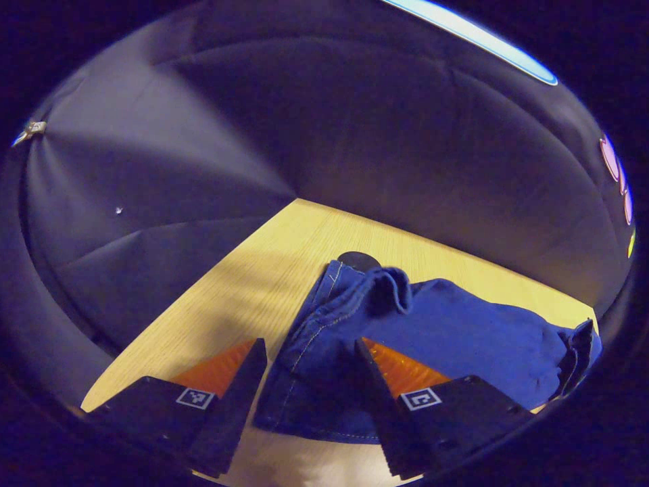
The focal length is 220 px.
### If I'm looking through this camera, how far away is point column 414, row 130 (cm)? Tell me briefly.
I'd estimate 20.5 centimetres.

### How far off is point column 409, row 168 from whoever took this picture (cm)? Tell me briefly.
It's about 24.9 centimetres away.

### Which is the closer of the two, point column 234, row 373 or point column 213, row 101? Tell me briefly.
Point column 234, row 373 is the nearer one.

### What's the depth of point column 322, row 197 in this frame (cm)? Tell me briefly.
The depth is 34.3 centimetres.

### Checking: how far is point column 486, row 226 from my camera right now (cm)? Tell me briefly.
Close to 27.1 centimetres.

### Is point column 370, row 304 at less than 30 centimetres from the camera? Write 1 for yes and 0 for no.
1

